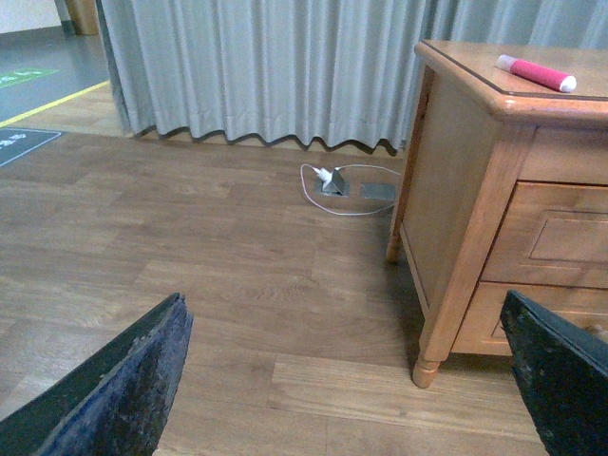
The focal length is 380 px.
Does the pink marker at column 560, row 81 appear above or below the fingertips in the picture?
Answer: Above.
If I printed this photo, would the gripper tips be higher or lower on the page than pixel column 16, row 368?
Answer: Higher.
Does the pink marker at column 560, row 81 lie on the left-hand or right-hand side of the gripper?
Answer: Right.
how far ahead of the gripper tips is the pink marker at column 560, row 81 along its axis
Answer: 12.7 in.
